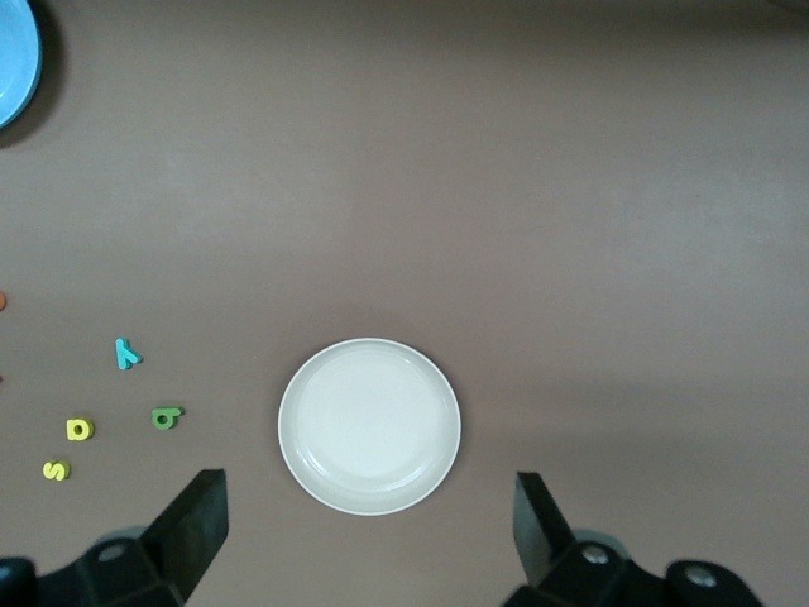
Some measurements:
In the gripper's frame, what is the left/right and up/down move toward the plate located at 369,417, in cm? left 2.8 and down 11.0
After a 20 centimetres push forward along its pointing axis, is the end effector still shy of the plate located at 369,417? Yep.
